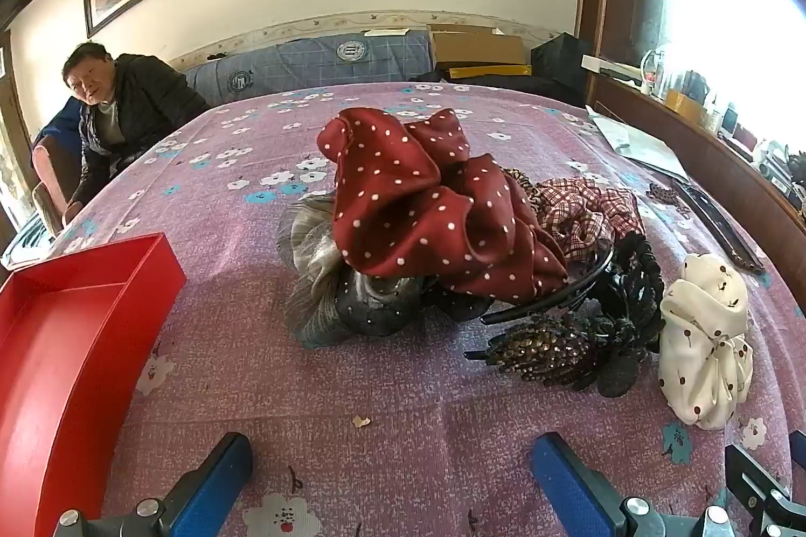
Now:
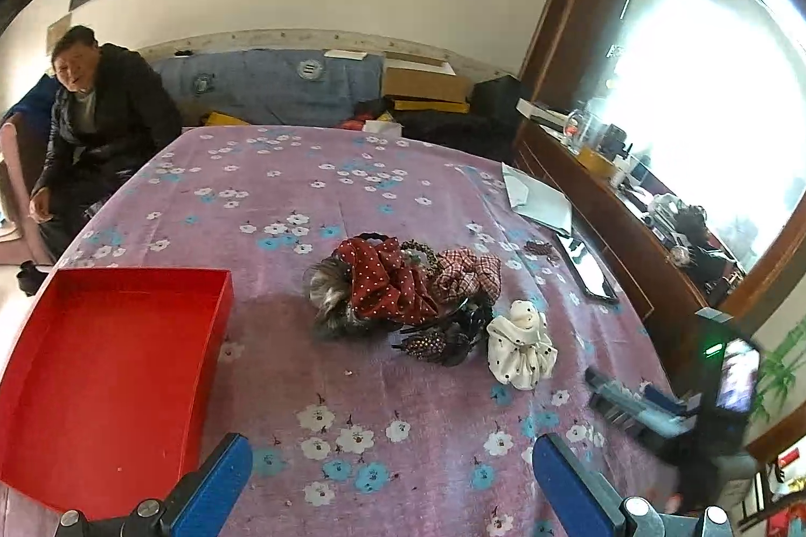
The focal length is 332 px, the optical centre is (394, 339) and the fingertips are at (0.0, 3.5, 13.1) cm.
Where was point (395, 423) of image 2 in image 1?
out of view
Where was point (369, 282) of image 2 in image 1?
[382, 179]
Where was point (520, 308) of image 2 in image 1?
[706, 266]
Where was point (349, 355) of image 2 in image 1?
[368, 377]
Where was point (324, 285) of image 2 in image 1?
[312, 230]
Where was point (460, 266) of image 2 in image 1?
[580, 201]
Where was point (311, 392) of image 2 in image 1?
[276, 464]
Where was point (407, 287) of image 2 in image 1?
[492, 192]
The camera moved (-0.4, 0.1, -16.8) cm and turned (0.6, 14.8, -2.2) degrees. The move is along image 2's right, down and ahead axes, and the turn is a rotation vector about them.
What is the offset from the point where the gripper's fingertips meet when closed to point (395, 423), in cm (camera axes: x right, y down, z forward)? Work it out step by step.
In image 1: out of view, so can't triangulate
Depth by eye ≈ 26.2 cm
Right of the camera ≈ 0.1 cm
Down from the camera ≈ 6.8 cm
Offset = (right, down, depth) − fingertips = (0.1, 6.8, 26.2) − (0.0, 3.5, 13.1) = (0.1, 3.3, 13.1) cm
Between the fingers? no
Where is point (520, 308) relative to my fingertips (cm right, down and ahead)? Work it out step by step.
In image 1: (706, 266)
Lens distortion: too large to triangulate
Depth by eye ≈ 30.7 cm
Right of the camera ≈ 12.4 cm
Down from the camera ≈ -3.0 cm
Offset = (right, down, depth) − fingertips = (12.4, -3.0, 30.7) − (0.0, 3.5, 13.1) = (12.4, -6.5, 17.6) cm
Between the fingers? no
